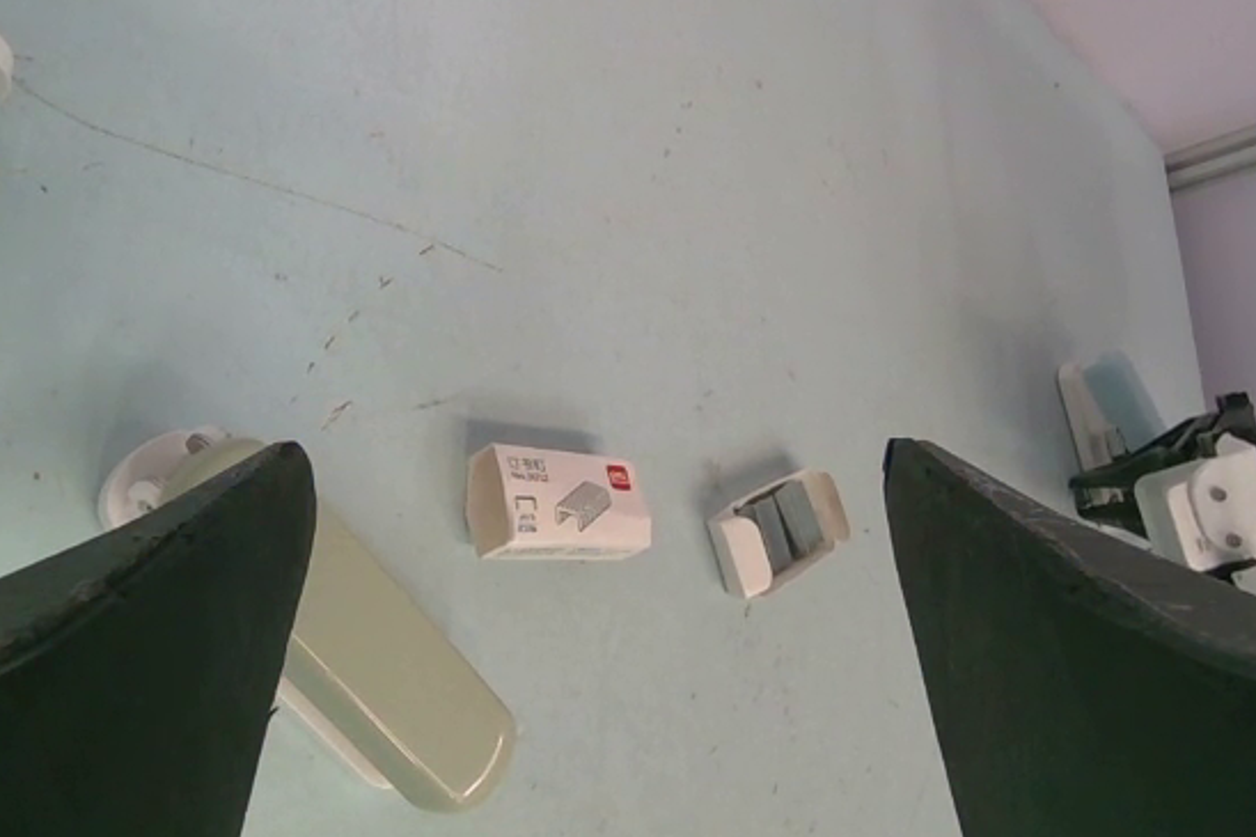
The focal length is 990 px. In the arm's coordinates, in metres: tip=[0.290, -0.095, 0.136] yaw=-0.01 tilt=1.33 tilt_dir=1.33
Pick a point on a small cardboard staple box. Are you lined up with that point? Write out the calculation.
Small cardboard staple box: pixel (558, 507)
Where the gripper would land if it went straight down: (237, 555)
Offset right in the picture ≈ 0.083 m
Offset up in the picture ≈ 0.020 m
Picture right, in the arm's axes = (cos(yaw), sin(yaw)) = (cos(-0.01), sin(-0.01)) = (1.000, -0.010)
Picture up, in the arm's axes = (-sin(yaw), cos(yaw)) = (0.010, 1.000)
Move = offset right × picture right + offset up × picture up = 0.083 × (1.000, -0.010) + 0.020 × (0.010, 1.000) = (0.083, 0.019) m
Target = tip + move = (0.290, -0.095) + (0.083, 0.019) = (0.373, -0.076) m
Length of the move = √(0.083² + 0.019²) = 0.085 m
Lined up (within 0.02 m)? 0.085 ≥ 0.02, so no
